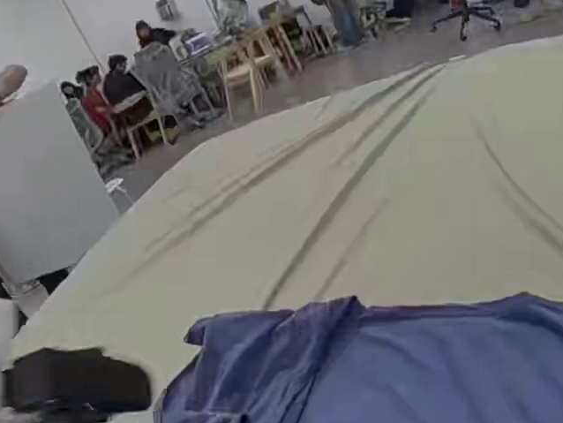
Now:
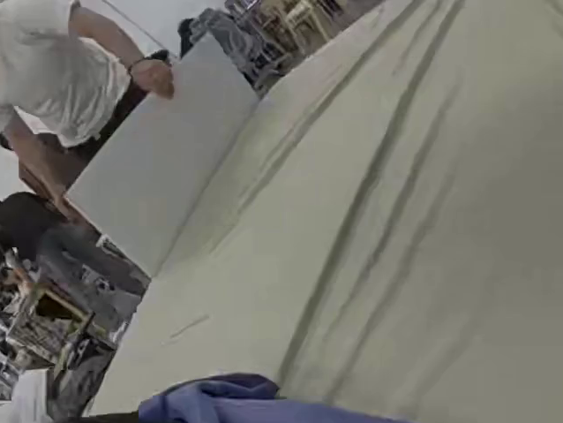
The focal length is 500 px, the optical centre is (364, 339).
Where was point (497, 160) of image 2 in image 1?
[416, 275]
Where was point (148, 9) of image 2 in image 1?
[98, 23]
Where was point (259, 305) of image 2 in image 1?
[169, 351]
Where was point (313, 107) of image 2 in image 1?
[246, 177]
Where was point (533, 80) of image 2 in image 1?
[458, 214]
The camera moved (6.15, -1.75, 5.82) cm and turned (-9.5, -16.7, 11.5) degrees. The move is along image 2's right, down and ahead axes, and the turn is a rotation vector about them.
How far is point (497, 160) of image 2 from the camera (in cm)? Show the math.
Same point in image 1: (416, 275)
Lens distortion: too large to triangulate
Depth ≈ 43.0 cm
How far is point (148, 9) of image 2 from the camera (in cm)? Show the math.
Same point in image 1: (98, 23)
Lens distortion: too large to triangulate
Depth ≈ 667.1 cm
